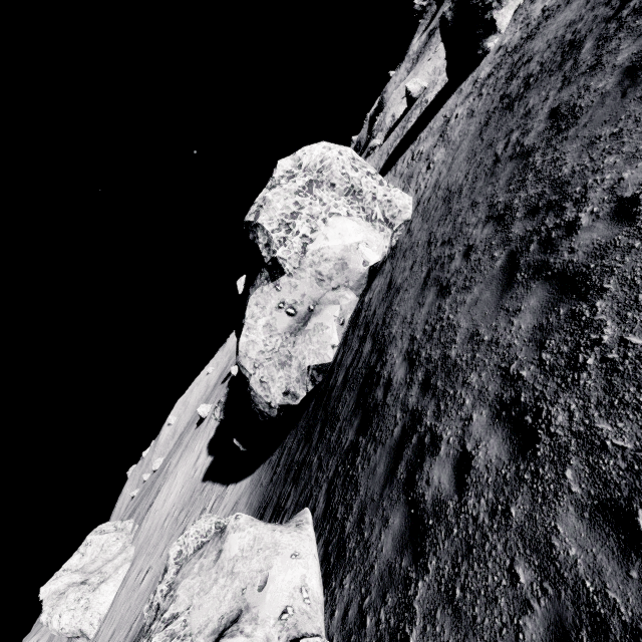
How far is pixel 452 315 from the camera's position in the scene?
7289 millimetres

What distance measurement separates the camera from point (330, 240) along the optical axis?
573 inches

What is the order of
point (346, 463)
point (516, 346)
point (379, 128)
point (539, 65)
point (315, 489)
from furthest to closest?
1. point (379, 128)
2. point (539, 65)
3. point (315, 489)
4. point (346, 463)
5. point (516, 346)

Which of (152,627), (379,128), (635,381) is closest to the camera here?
(635,381)

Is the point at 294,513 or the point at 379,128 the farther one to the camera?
the point at 379,128

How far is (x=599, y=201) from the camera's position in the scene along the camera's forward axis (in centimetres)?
487

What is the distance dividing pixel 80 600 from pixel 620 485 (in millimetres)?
53187

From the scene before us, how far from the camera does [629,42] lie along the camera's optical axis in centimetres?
670

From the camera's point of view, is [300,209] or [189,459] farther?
[189,459]

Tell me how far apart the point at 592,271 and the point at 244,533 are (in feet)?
25.1

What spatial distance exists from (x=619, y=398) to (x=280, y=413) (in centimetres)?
1502

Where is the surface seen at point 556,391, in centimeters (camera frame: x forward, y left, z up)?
(377, -276, -83)

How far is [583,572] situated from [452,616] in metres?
1.57

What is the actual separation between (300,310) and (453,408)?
1100cm

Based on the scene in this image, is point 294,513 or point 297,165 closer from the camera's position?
point 294,513

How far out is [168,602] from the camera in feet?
21.2

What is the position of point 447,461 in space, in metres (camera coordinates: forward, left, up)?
(4.82, -1.90, -2.11)

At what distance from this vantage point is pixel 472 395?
5.11 m

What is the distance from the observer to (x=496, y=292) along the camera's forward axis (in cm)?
614

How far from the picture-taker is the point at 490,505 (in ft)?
12.3

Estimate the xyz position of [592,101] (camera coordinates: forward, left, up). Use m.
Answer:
(6.73, -5.69, 4.60)

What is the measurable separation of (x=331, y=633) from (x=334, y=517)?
2272 mm

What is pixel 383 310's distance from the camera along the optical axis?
513 inches
